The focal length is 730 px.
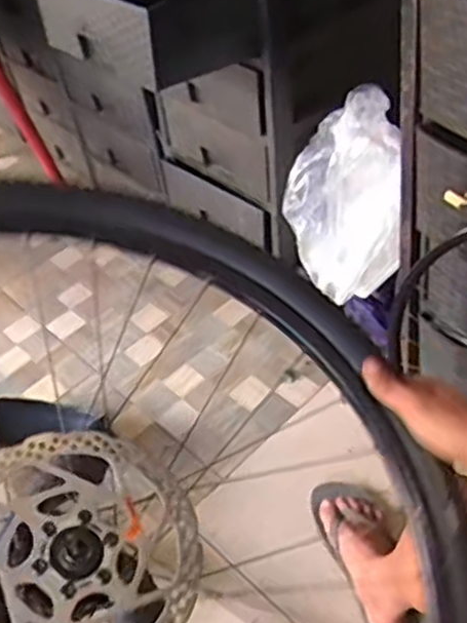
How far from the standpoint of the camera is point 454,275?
1136 mm

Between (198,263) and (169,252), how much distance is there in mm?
28

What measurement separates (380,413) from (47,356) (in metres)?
1.142

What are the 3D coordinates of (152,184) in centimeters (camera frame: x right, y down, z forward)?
(-18.7, -30.1, 172.8)

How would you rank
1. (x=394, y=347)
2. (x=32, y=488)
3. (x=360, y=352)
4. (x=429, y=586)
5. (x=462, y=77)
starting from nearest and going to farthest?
(x=32, y=488), (x=429, y=586), (x=360, y=352), (x=462, y=77), (x=394, y=347)

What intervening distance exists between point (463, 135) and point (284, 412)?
681 mm

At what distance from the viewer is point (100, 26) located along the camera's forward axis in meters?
1.110

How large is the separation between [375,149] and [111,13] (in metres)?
0.464

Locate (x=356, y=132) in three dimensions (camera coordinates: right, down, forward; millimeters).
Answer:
(208, -303, 1207)

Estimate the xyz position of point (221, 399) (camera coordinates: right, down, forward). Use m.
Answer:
(-0.021, 0.174, 1.486)

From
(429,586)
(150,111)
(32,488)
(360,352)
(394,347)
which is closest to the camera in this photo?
(32,488)

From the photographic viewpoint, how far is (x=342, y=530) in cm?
117.8

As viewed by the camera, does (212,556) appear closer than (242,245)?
No

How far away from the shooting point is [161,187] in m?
1.690

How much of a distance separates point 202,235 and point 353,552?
0.670 m

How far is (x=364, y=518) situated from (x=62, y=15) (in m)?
0.945

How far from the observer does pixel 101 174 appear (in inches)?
75.86

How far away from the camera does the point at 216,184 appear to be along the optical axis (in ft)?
4.975

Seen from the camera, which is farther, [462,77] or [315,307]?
[462,77]

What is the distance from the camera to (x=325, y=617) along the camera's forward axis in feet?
3.799

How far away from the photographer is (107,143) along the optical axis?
180.2 cm

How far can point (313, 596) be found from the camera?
3.885 ft
